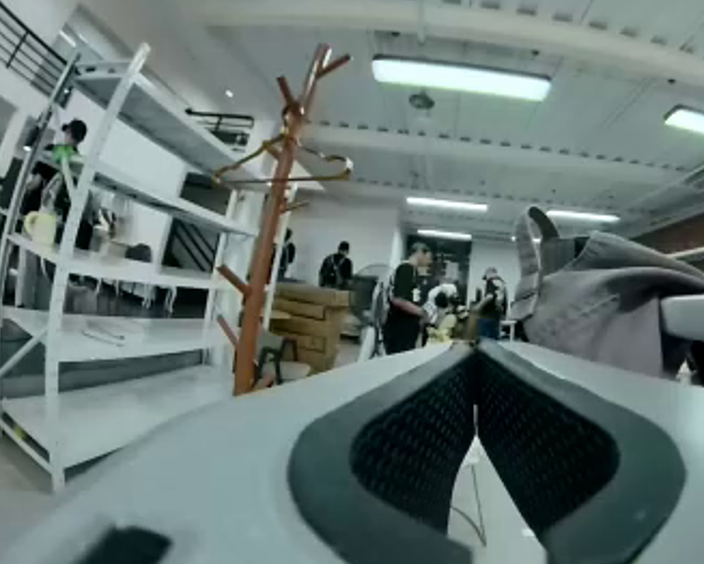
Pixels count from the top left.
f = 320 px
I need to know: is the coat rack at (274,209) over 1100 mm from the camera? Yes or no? no
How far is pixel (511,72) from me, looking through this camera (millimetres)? Close to 1511 mm.
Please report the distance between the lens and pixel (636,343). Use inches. Approximately 6.3 in.
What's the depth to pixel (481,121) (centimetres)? About 274.9 cm from the camera.
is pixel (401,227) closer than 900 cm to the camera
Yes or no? yes
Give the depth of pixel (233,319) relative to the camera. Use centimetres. Approximately 330.3 cm.
